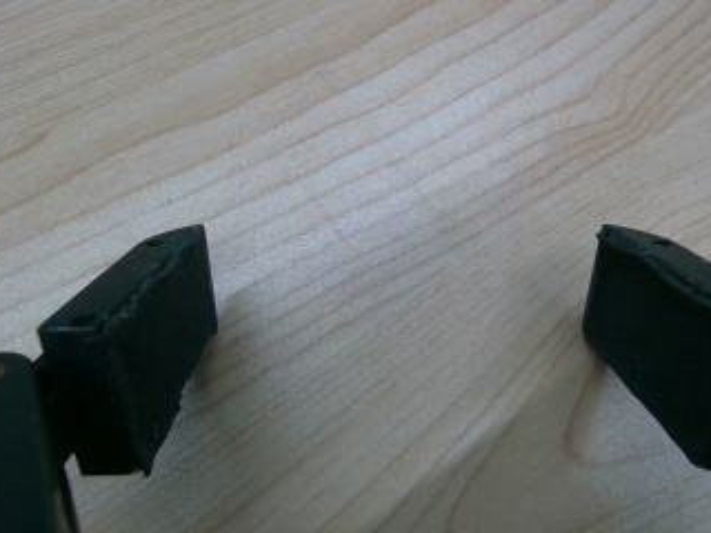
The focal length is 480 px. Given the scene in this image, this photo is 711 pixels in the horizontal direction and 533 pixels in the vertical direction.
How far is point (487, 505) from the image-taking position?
0.088 m

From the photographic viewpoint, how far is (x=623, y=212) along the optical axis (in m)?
0.113

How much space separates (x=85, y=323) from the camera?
0.209 feet

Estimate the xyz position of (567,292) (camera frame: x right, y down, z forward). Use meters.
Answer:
(0.047, 0.006, 0.105)

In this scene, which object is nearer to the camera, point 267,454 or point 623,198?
point 267,454

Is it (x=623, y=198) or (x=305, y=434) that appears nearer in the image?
(x=305, y=434)

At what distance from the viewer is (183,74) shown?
13.2 cm

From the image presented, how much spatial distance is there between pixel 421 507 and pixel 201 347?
5.1 cm

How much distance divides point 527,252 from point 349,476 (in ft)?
0.203

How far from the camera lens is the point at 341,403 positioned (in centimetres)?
9.6

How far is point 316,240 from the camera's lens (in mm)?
111

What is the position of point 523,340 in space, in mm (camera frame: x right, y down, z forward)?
(36, 16, 101)

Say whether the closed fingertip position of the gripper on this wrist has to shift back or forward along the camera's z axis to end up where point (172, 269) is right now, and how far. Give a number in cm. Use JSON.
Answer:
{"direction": "back", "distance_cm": 3.0}

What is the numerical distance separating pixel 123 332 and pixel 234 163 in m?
0.065

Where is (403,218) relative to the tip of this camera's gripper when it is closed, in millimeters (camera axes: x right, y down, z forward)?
(3, -7, 6)

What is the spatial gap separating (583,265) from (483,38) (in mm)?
73

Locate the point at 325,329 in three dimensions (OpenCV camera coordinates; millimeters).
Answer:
(-6, 13, 102)

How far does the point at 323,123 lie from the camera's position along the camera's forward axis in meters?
0.125

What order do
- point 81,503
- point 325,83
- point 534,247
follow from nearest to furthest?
point 81,503 < point 534,247 < point 325,83

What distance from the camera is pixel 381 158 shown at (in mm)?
120

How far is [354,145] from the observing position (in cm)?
12.2

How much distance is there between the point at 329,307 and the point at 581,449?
5.7cm

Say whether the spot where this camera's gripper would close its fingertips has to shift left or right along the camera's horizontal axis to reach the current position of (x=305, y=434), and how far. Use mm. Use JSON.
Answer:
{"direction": "left", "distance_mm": 17}

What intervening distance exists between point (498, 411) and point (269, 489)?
1.83 inches

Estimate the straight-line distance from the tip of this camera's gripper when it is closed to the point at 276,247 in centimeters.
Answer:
2.6

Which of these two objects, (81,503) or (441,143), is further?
(441,143)

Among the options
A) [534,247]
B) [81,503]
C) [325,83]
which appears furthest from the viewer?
[325,83]
